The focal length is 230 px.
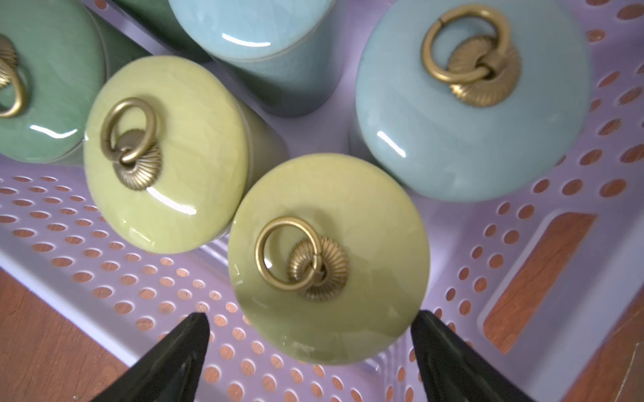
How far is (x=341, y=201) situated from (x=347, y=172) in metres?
0.011

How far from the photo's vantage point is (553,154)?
74 millimetres

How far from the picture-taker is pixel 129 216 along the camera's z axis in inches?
3.71

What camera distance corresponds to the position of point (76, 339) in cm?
20.5

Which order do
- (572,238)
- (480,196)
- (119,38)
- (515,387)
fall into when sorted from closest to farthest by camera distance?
(515,387)
(480,196)
(119,38)
(572,238)

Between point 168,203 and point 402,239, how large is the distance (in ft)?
0.300

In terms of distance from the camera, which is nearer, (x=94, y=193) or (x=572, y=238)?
(x=94, y=193)

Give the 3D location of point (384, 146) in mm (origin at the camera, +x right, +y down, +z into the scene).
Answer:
(27, -18, 83)

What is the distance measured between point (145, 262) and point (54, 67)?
10.7cm

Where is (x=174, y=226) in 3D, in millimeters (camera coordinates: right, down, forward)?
(-57, 11, 93)

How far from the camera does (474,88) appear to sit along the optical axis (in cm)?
7.0

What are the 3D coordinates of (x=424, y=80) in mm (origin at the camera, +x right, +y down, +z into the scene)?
(38, -37, 76)

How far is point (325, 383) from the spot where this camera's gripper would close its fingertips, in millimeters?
75

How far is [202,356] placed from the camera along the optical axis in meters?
0.092

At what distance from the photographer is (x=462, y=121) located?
75mm

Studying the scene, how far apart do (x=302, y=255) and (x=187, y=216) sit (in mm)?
50

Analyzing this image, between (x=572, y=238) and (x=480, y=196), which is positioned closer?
(x=480, y=196)

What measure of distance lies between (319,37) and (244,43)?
0.099 feet

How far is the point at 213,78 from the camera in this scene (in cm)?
9.1

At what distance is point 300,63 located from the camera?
0.103 m

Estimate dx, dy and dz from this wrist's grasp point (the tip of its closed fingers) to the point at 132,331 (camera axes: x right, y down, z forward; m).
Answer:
(-0.089, 0.011, 0.016)

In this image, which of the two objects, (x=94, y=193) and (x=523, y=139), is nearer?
(x=523, y=139)

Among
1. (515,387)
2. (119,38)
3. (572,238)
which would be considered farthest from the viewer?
(572,238)

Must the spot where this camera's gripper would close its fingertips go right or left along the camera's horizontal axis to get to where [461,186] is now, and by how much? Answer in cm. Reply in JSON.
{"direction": "right", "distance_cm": 5.3}

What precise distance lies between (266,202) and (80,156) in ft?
0.342

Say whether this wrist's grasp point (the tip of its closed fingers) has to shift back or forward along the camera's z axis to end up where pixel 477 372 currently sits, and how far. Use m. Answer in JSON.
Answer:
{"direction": "back", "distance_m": 0.029}

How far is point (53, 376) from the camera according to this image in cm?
21.0
